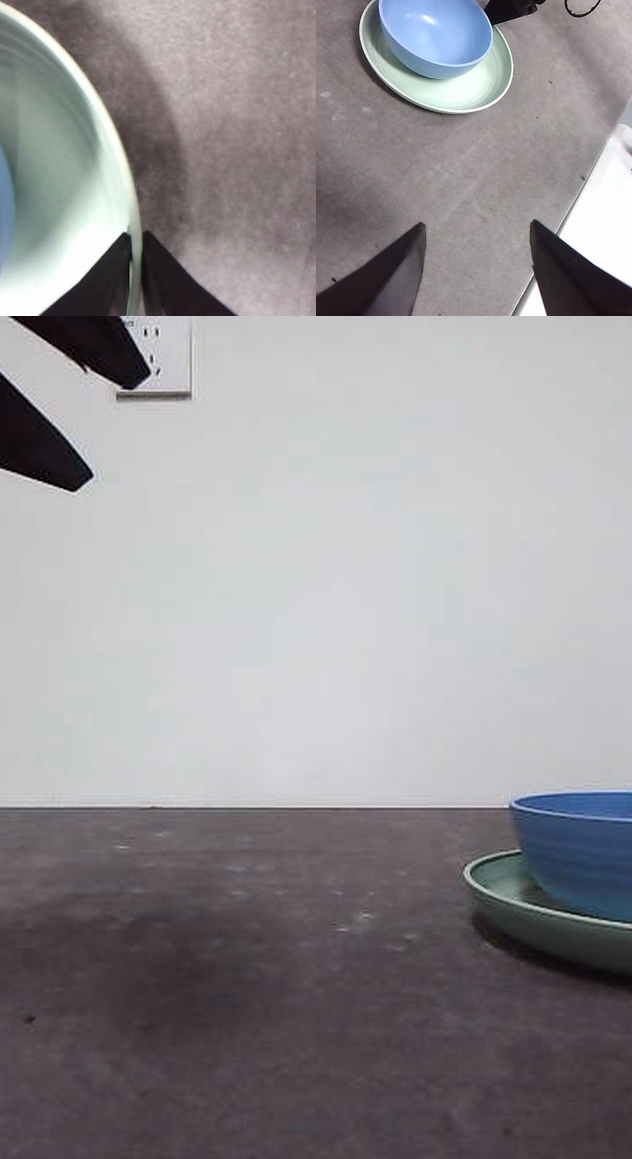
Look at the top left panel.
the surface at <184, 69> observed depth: 13.1 cm.
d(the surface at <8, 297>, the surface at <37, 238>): 3.3 cm.
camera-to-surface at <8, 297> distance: 15.0 cm.
